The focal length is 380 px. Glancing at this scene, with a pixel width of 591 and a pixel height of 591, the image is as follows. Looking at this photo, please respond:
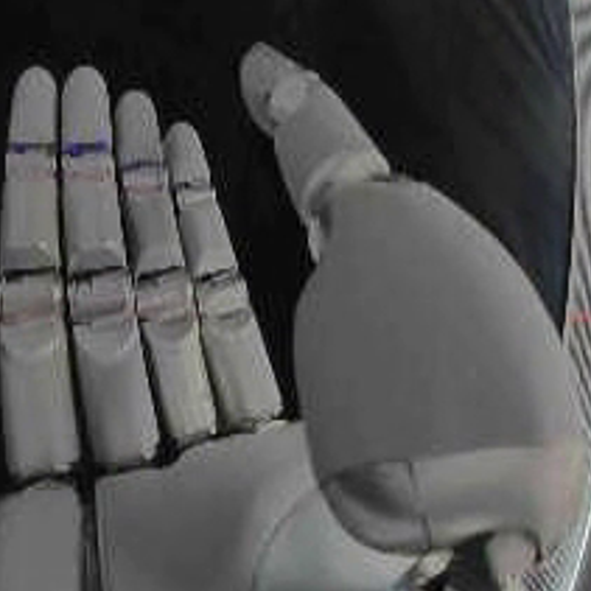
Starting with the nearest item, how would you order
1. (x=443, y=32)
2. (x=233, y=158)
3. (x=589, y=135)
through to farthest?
(x=233, y=158) < (x=443, y=32) < (x=589, y=135)

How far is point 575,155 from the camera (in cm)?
108.3

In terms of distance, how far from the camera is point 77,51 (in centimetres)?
43.6

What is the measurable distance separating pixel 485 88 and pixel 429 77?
0.219 metres

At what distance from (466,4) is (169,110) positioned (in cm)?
82.1

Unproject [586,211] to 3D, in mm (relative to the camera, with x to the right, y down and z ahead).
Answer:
(980, -183, 1038)

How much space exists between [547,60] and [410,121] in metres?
0.767

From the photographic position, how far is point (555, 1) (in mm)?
1077

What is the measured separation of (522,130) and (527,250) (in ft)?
0.909

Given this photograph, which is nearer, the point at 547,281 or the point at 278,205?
the point at 278,205

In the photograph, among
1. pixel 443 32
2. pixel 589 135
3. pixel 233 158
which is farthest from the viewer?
pixel 589 135

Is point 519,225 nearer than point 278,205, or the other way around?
point 278,205

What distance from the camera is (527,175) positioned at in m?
0.932

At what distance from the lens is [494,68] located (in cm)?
86.5

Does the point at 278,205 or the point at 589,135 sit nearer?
the point at 278,205

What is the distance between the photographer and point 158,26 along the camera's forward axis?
49.0cm

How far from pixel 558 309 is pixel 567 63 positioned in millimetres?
758

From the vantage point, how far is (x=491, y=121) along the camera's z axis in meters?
0.855

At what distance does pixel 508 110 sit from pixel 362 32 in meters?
0.509

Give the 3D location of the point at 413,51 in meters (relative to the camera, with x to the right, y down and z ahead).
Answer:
(0.264, -0.421, 0.731)

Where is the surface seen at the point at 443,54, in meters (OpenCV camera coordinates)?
(0.359, -0.445, 0.775)

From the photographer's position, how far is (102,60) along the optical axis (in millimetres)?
453

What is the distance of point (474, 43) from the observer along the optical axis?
0.829 meters
